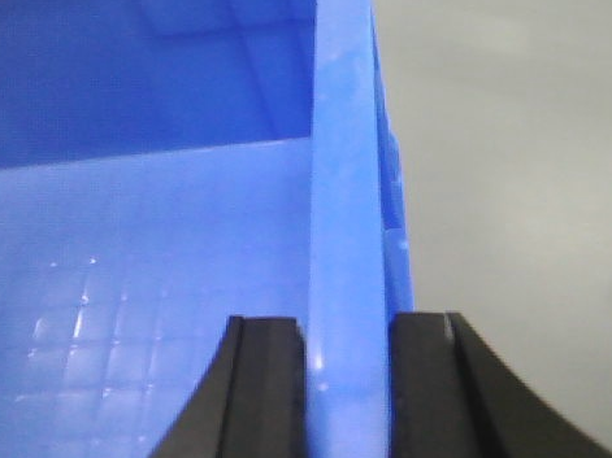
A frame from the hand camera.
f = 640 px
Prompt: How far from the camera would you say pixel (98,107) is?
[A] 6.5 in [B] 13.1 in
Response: [B]

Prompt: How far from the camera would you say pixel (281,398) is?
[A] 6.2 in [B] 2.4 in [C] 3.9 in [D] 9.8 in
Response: [C]

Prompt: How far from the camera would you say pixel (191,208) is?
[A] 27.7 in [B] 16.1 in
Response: [B]

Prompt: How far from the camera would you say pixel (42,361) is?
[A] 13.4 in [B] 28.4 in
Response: [A]

